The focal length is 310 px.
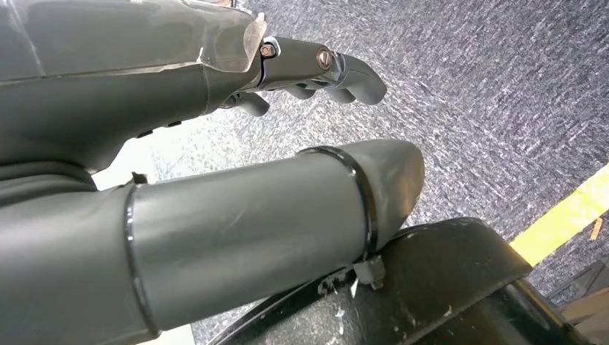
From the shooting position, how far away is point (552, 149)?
1.544ft

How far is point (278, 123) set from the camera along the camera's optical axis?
0.920 metres

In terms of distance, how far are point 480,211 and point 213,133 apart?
3.037 ft

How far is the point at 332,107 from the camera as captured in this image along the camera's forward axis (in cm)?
79.3

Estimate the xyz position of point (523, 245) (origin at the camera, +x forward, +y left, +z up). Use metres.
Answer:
(0.473, -0.336, -0.112)

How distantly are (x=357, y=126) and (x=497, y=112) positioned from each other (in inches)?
11.32

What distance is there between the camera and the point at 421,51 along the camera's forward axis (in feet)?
2.147

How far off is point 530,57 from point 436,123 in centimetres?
17.7

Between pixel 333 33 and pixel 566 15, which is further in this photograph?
pixel 333 33

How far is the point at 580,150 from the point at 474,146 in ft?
0.469

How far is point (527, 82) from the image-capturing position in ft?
1.674

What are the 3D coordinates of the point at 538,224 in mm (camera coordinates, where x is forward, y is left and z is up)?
(465, -353, -78)

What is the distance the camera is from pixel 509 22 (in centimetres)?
54.6

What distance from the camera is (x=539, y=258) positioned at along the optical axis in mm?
458

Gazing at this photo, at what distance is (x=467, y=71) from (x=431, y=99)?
7.8 cm

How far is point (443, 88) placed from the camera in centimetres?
60.5

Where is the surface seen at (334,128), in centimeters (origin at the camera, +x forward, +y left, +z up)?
(77.5, -7.5, 10.7)

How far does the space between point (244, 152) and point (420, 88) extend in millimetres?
571

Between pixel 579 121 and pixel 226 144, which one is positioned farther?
pixel 226 144

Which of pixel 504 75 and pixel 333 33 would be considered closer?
pixel 504 75

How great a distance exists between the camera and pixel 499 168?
51.6cm
